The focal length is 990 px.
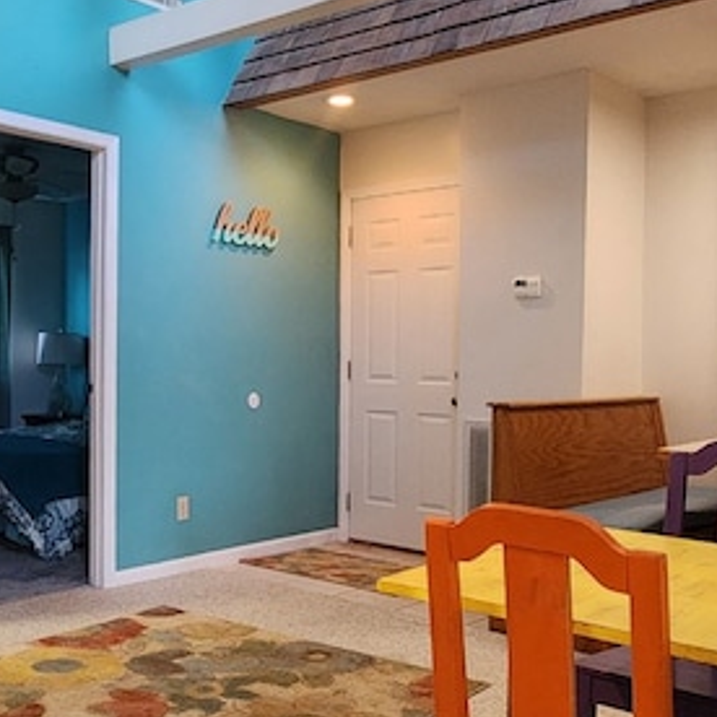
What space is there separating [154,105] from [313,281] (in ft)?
4.95

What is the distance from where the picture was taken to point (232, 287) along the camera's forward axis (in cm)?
564

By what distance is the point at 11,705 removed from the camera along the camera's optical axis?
121 inches

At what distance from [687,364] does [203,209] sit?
8.91 ft

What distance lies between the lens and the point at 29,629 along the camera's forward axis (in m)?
3.99

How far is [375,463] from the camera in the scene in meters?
6.24

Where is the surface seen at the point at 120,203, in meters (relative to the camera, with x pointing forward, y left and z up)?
(5.02, 1.22, 0.77)

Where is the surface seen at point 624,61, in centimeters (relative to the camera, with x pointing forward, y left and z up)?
(499, -124, 139)

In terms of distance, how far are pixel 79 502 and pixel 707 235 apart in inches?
145

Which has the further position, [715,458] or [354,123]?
[354,123]

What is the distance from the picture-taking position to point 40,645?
12.3 ft

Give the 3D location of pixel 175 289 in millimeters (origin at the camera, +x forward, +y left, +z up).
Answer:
(5297, 997, 357)

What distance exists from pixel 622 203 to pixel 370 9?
1.65m

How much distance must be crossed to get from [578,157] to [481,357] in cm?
111

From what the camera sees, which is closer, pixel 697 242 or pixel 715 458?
pixel 715 458

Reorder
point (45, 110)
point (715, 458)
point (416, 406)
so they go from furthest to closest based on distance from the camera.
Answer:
point (416, 406) > point (45, 110) > point (715, 458)

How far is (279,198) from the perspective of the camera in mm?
5981

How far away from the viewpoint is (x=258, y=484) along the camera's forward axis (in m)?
5.80

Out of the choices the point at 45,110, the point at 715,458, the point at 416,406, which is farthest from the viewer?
the point at 416,406

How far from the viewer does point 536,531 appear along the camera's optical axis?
4.37 feet

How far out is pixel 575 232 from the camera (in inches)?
202

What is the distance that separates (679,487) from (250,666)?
1751 mm

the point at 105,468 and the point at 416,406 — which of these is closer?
the point at 105,468
